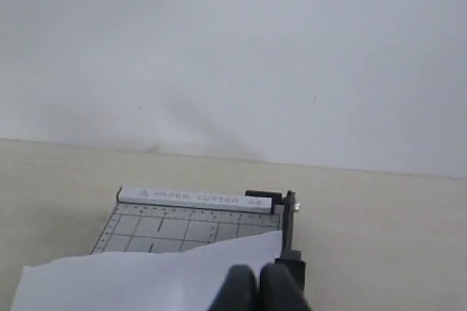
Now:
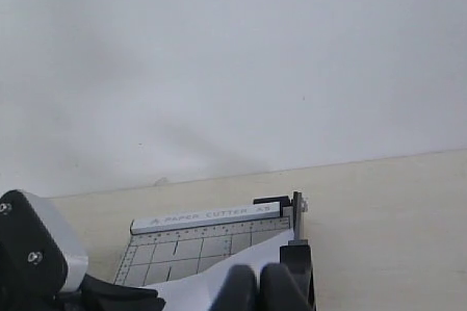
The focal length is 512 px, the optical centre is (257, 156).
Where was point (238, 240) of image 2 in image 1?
[225, 230]
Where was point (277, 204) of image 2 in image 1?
[269, 200]
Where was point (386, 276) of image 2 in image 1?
[365, 293]
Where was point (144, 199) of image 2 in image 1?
[133, 164]
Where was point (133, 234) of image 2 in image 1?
[119, 201]
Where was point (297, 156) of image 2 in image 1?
[296, 152]
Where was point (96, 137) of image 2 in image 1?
[96, 93]
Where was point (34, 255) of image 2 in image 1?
moved
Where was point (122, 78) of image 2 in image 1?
[135, 38]
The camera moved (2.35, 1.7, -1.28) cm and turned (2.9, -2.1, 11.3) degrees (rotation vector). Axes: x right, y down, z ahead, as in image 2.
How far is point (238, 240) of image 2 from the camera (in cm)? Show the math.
In image 1: (225, 230)
Lens distortion: small
With the camera's turn undone = (225, 230) rotated by (-2.9, 2.1, -11.3) degrees = (261, 259)
Disparity in x = 261 - 238 = 23 px
Pixels from centre = 261 - 257 = 4 px
Depth = (focal length × move right - pixels from centre × move ahead) / disparity = (512 × 2.35 - 4 × (-1.28)) / 23 = (1203.2 - (-5.12)) / 23 = 1208.32 / 23 = 52.5 cm
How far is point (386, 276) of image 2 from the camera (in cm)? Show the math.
In image 1: (365, 293)
Lens distortion: small
With the camera's turn undone = (365, 293) rotated by (-2.9, 2.1, -11.3) degrees = (414, 296)
Disparity in x = 414 - 386 = 28 px
Pixels from centre = 414 - 257 = 157 px
Depth = (focal length × move right - pixels from centre × move ahead) / disparity = (512 × 2.35 - 157 × (-1.28)) / 28 = (1203.2 - (-200.96)) / 28 = 1404.16 / 28 = 50.1 cm
